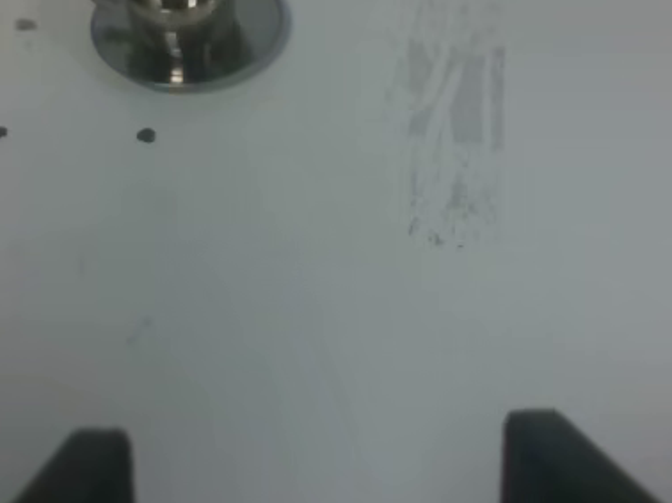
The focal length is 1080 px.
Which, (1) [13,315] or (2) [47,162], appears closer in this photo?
(1) [13,315]

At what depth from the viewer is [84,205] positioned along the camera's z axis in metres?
0.461

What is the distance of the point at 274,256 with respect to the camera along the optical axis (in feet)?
1.457

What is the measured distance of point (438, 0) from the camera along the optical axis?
1.787ft

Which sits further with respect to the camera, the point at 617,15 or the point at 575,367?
the point at 617,15

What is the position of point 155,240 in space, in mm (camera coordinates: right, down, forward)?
(-75, -4, 449)

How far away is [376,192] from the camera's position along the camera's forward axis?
1.528 feet

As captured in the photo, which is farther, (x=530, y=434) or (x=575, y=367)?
(x=575, y=367)

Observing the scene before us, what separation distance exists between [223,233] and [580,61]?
194 millimetres

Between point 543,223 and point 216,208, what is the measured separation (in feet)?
0.450

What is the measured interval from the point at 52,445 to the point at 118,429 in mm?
24

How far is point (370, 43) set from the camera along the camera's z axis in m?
0.525

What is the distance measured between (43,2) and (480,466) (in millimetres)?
325

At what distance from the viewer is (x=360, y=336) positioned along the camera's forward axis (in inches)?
16.55

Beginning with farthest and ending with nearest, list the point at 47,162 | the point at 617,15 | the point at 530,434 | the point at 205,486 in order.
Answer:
the point at 617,15
the point at 47,162
the point at 205,486
the point at 530,434

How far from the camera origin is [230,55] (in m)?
0.505

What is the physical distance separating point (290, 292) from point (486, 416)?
90 mm

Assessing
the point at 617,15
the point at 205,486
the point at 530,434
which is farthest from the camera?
the point at 617,15

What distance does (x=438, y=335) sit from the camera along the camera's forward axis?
0.421m

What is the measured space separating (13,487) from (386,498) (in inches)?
5.14

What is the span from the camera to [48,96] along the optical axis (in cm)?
50.2

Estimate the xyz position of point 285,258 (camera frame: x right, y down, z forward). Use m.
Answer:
(-0.021, 0.003, 0.444)

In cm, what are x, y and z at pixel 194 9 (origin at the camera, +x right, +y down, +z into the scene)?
(-6.3, -10.9, 47.9)
